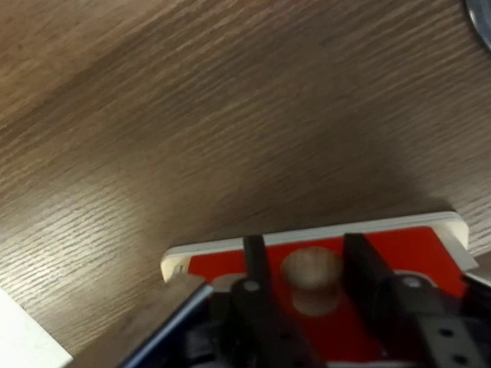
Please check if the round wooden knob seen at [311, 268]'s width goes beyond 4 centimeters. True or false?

False

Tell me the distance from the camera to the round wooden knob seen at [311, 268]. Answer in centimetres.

17.0 centimeters

